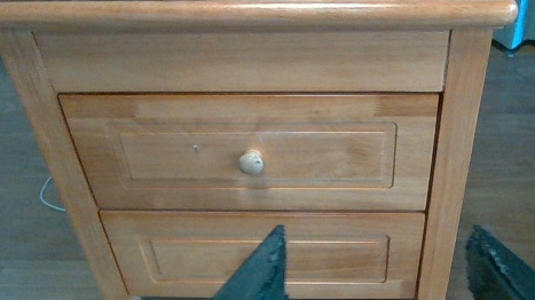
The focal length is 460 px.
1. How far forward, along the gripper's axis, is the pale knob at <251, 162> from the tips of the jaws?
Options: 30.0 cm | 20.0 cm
30.0 cm
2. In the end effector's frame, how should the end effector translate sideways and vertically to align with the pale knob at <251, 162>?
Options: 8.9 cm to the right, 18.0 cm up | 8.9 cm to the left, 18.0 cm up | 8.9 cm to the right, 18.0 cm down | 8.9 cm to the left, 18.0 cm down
8.9 cm to the left, 18.0 cm down
